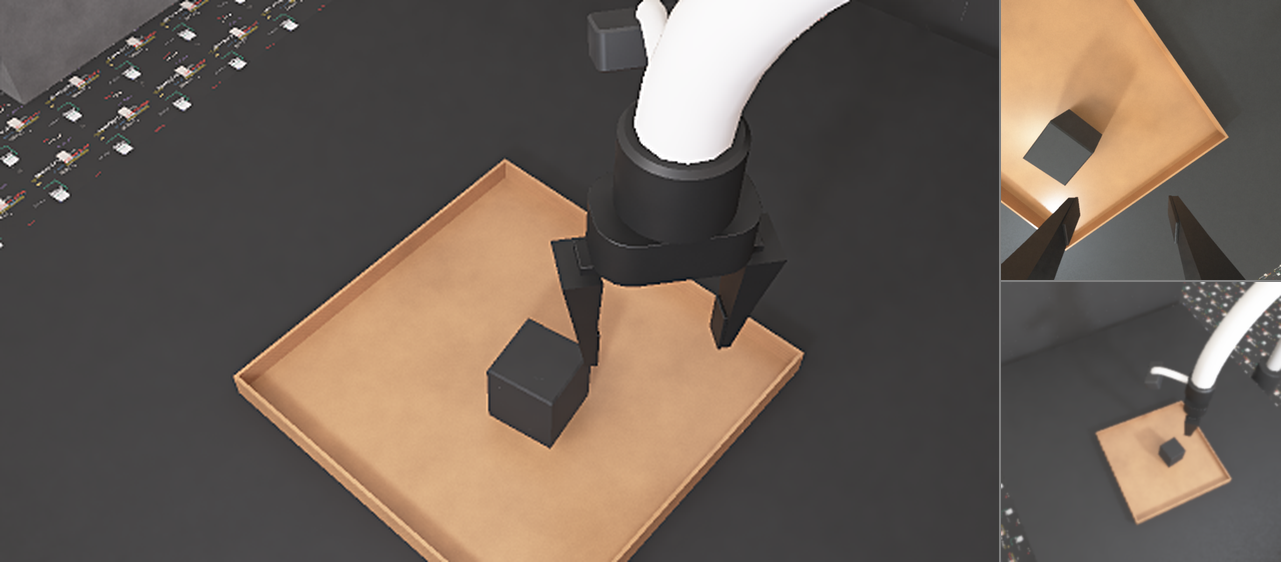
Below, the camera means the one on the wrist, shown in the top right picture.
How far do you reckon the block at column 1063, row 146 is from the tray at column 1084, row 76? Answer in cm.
Roughly 7.8 centimeters in a straight line.
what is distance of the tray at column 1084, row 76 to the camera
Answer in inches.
The tray at column 1084, row 76 sits about 7.8 inches away.
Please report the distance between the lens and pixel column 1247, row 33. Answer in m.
Close to 0.193 meters.
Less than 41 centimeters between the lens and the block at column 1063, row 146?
yes
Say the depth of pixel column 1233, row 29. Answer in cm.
19.1 centimeters or so.
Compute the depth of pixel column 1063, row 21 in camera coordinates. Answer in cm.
It's 18.1 centimeters away.
